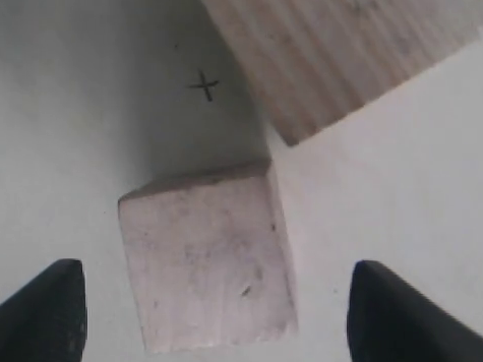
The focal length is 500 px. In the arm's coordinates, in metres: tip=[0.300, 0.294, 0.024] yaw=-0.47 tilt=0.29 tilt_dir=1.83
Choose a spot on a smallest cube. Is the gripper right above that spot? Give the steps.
Smallest cube: pixel (207, 259)
Spot straight below the gripper: (215, 287)
Gap right in the image ≈ -0.002 m
Gap up in the image ≈ 0.007 m
Image right, in the arm's axes = (cos(yaw), sin(yaw)) = (cos(-0.47), sin(-0.47)) = (0.892, -0.453)
Image up, in the arm's axes = (-sin(yaw), cos(yaw)) = (0.453, 0.892)
Move = gap right * image right + gap up * image up = -0.002 * (0.892, -0.453) + 0.007 * (0.453, 0.892) = (0.001, 0.007) m
New position = tip + move = (0.300, 0.294) + (0.001, 0.007) = (0.301, 0.301) m
Distance to move = sqrt(0.001^2 + 0.007^2) = 0.007 m
Lined up (within 0.02 m)? 0.007 < 0.02, so yes
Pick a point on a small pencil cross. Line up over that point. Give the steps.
Small pencil cross: pixel (205, 85)
Spot straight below the gripper: (215, 287)
Gap right in the image ≈ -0.012 m
Gap up in the image ≈ 0.049 m
Image right, in the arm's axes = (cos(yaw), sin(yaw)) = (cos(-0.47), sin(-0.47)) = (0.892, -0.453)
Image up, in the arm's axes = (-sin(yaw), cos(yaw)) = (0.453, 0.892)
Move = gap right * image right + gap up * image up = -0.012 * (0.892, -0.453) + 0.049 * (0.453, 0.892) = (0.011, 0.049) m
New position = tip + move = (0.300, 0.294) + (0.011, 0.049) = (0.311, 0.343) m
Distance to move = sqrt(0.011^2 + 0.049^2) = 0.050 m
Lined up before the move (within 0.02 m)? 0.050 >= 0.02, so no
